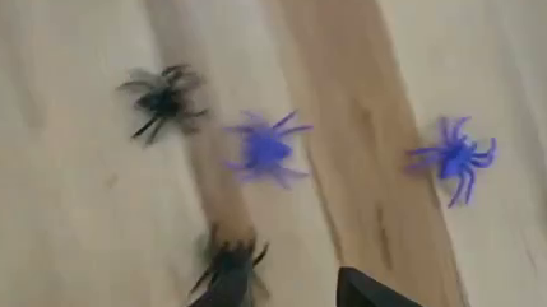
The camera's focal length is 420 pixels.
Question: Rotate this picture by 180°. Which side is the small black spider at pixel (163, 101) on relative to the purple spider at pixel (454, 154), right or left?
Answer: right

Question: To help a person at the camera spot the purple spider at pixel (454, 154), should I tell them it's left or right of the small black spider at pixel (163, 101)?
Answer: right

